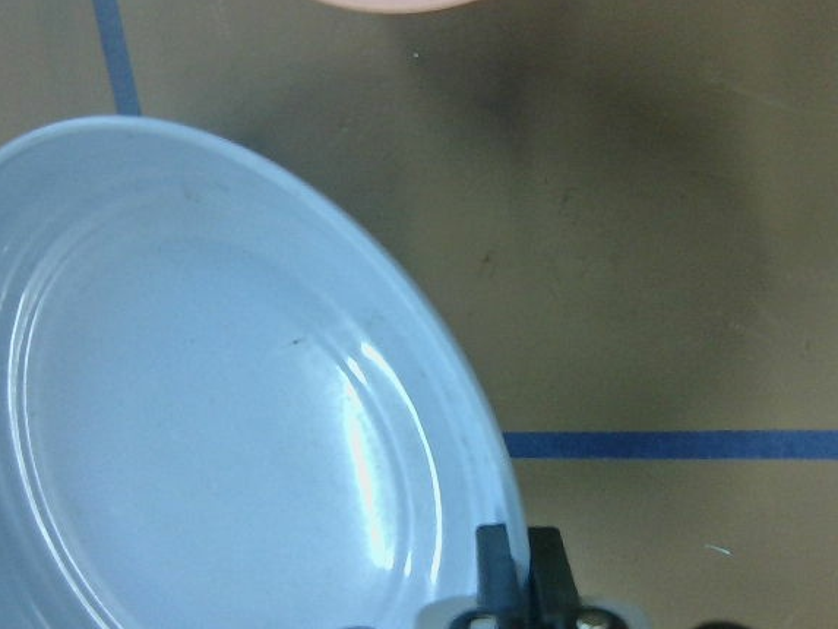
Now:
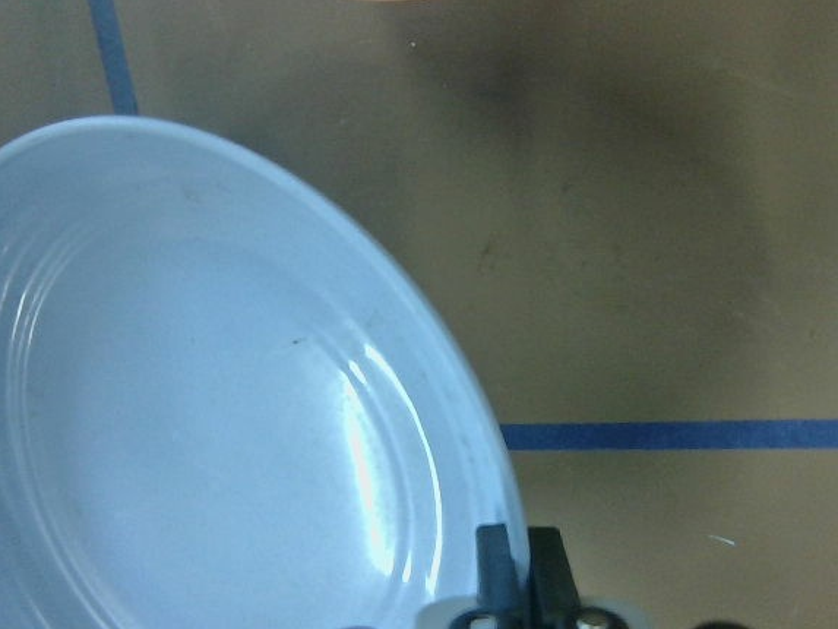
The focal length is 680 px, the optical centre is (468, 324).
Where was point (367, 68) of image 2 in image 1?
[370, 78]
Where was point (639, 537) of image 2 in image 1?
[636, 545]
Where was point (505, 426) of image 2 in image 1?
[504, 431]
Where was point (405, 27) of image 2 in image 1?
[408, 38]
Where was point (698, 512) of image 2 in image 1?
[694, 521]
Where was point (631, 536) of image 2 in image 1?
[627, 544]
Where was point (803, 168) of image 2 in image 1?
[800, 182]
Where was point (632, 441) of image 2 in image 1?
[629, 449]
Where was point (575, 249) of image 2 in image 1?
[574, 259]
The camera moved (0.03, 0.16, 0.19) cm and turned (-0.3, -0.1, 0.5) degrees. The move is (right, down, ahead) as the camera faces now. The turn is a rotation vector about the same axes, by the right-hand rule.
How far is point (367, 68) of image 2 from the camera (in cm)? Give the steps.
In image 1: (370, 78)
Lens distortion: small
Without the rotation = (370, 78) rotated by (0.3, 0.1, -0.5) degrees = (369, 75)
Parallax in y = 75 − 68 = 7 px, too small to triangulate
Depth by eye ≈ 21.7 cm
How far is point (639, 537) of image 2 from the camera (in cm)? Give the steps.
In image 1: (636, 545)
Lens distortion: small
Without the rotation = (636, 545) rotated by (0.3, 0.1, -0.5) degrees = (639, 540)
Parallax in y = 540 − 537 = 3 px, too small to triangulate
Depth by eye ≈ 23.5 cm
